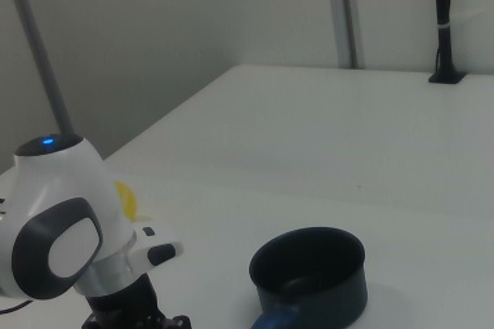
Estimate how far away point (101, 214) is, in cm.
83.2
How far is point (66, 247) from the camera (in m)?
0.77
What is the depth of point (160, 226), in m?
0.92
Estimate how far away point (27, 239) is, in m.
0.74
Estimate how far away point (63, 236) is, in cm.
76.3
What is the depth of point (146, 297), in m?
0.92
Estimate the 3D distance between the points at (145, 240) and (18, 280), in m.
0.17
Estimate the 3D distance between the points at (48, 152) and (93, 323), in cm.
26.8
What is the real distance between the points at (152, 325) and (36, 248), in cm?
22.1
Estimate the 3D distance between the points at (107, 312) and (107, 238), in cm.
10.2
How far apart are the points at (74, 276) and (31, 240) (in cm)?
5.9
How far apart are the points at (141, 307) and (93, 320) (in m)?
0.10
